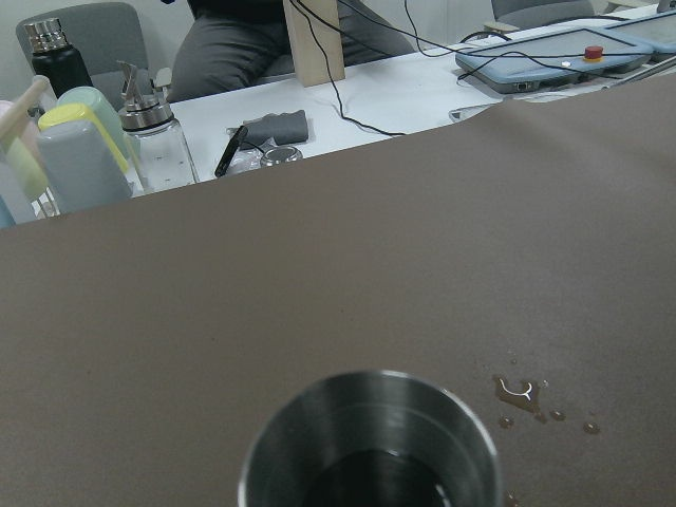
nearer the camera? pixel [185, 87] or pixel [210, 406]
Pixel [210, 406].
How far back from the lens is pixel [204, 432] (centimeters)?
Approx. 23.9 cm.
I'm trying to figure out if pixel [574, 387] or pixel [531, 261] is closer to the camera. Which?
Pixel [574, 387].
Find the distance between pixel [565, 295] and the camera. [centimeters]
Approx. 28.5 cm.
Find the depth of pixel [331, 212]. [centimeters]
Approx. 39.6 cm.
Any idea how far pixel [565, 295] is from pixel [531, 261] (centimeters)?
Approx. 3.6 cm.
